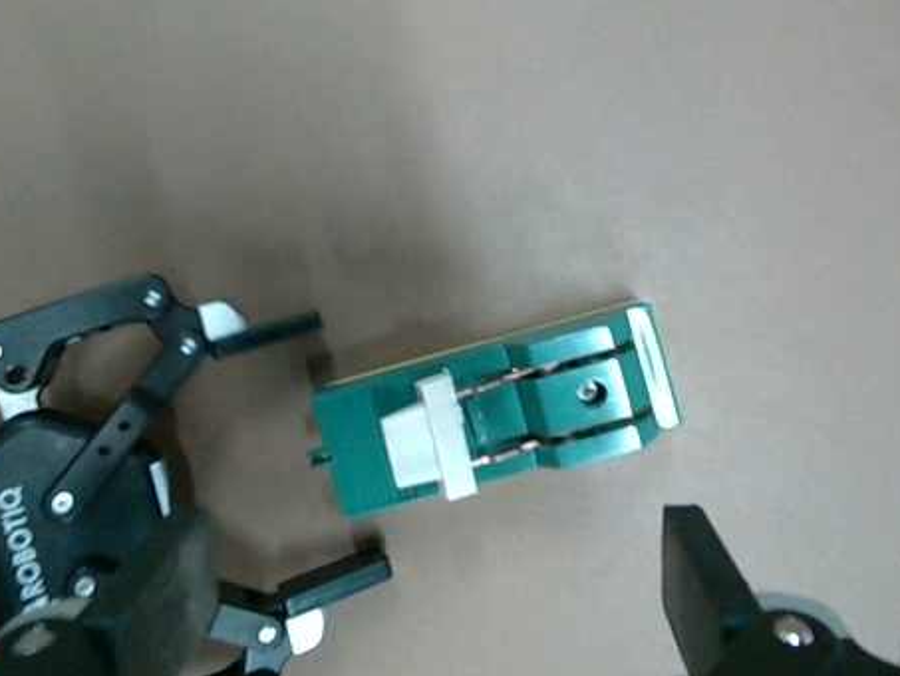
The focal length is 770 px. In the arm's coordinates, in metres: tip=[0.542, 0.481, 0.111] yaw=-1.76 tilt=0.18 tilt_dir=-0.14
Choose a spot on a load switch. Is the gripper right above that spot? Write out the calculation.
Load switch: pixel (491, 416)
Where the gripper would land: (452, 458)
Offset right in the picture: about 0.013 m
Offset up in the picture: about 0.011 m
Picture right, in the arm's axes = (cos(yaw), sin(yaw)) = (cos(-1.76), sin(-1.76)) = (-0.188, -0.982)
Picture up, in the arm's axes = (-sin(yaw), cos(yaw)) = (0.982, -0.188)
Move = offset right * picture right + offset up * picture up = 0.013 * (-0.188, -0.982) + 0.011 * (0.982, -0.188) = (0.008, -0.015) m
Target = tip + move = (0.542, 0.481) + (0.008, -0.015) = (0.550, 0.466) m
Length of the move = sqrt(0.008^2 + (-0.015)^2) = 0.017 m
Lined up (within 0.02 m)? 0.017 < 0.02, so yes
